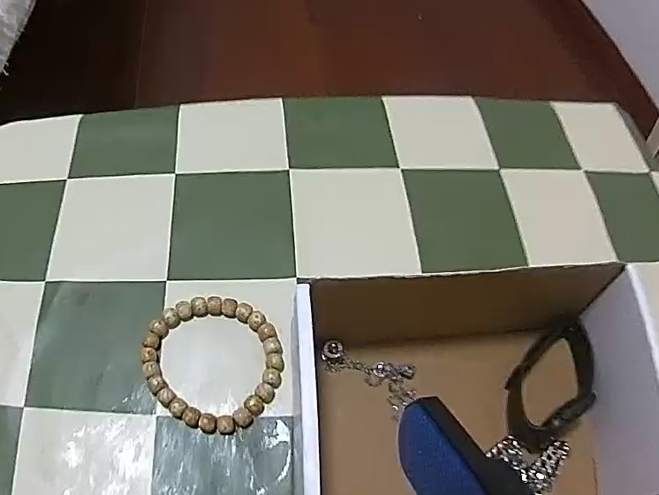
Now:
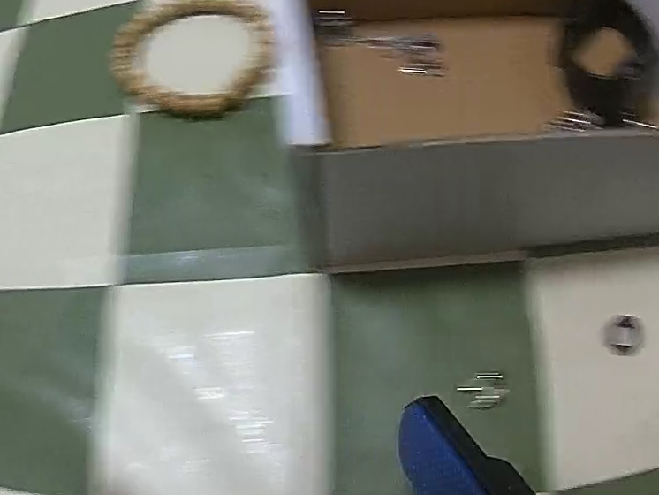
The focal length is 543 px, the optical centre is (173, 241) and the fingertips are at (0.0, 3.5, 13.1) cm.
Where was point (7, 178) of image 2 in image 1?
[39, 456]
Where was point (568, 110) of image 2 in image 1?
[508, 436]
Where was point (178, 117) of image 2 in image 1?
[196, 428]
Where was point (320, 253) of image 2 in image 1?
out of view
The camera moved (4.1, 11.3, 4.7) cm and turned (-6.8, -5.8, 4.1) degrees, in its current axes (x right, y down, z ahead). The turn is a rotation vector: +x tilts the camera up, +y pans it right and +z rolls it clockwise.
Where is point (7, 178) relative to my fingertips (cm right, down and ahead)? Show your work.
Match in image 1: (39, 456)
Lens distortion: too large to triangulate
Depth ≈ 23.8 cm
Right of the camera ≈ -7.5 cm
Down from the camera ≈ -2.8 cm
Offset = (right, down, depth) - fingertips = (-7.5, -2.8, 23.8) - (0.0, 3.5, 13.1) = (-7.5, -6.3, 10.7) cm
Is that point where the fingertips would close? no
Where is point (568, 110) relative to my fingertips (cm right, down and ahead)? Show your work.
Match in image 1: (508, 436)
Lens distortion: too large to triangulate
Depth ≈ 17.5 cm
Right of the camera ≈ 16.3 cm
Down from the camera ≈ -5.4 cm
Offset = (right, down, depth) - fingertips = (16.3, -5.4, 17.5) - (0.0, 3.5, 13.1) = (16.3, -8.9, 4.4) cm
Is that point where the fingertips would close? no
